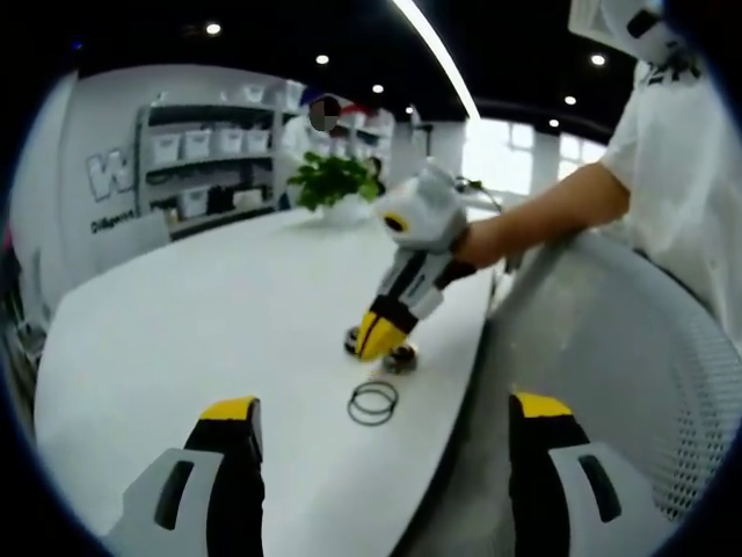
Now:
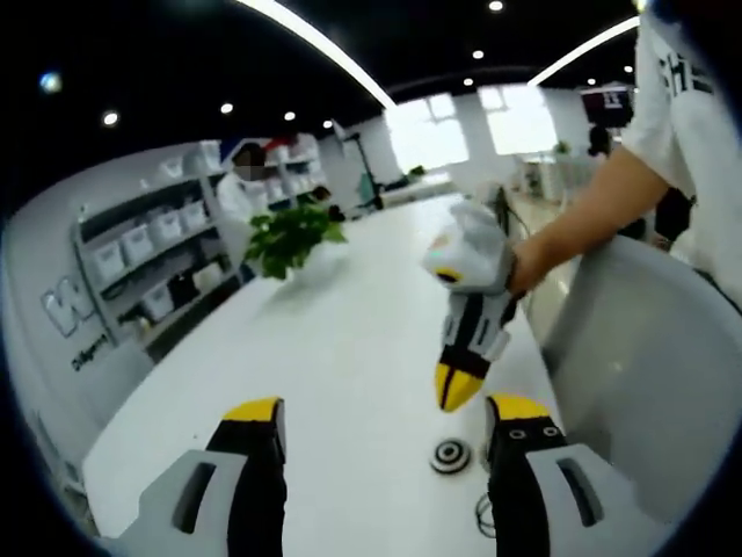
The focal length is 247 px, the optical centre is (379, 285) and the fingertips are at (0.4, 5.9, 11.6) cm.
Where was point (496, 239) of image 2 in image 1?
[450, 198]
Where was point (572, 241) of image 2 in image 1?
[534, 227]
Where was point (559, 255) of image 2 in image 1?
[520, 239]
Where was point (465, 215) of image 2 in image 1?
[426, 170]
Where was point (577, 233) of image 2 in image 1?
[541, 221]
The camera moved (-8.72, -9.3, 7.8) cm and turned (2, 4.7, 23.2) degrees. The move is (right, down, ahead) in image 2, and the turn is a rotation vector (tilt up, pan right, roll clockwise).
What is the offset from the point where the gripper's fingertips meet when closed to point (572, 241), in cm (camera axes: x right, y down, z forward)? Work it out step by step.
Same point in image 1: (534, 227)
Lens distortion: too large to triangulate
Estimated depth: about 21.1 cm
Right of the camera: about 21.5 cm
Down from the camera: about -4.9 cm
Offset = (right, down, depth) - fingertips = (21.5, -4.9, 21.1) - (0.4, 5.9, 11.6) = (21.1, -10.8, 9.5) cm
Is that point where the fingertips would close? no
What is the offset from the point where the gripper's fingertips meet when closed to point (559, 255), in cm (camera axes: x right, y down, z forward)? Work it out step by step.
Same point in image 1: (520, 239)
Lens distortion: too large to triangulate
Estimated depth: about 22.1 cm
Right of the camera: about 20.1 cm
Down from the camera: about -3.3 cm
Offset = (right, down, depth) - fingertips = (20.1, -3.3, 22.1) - (0.4, 5.9, 11.6) = (19.7, -9.2, 10.5) cm
Is that point where the fingertips would close? no
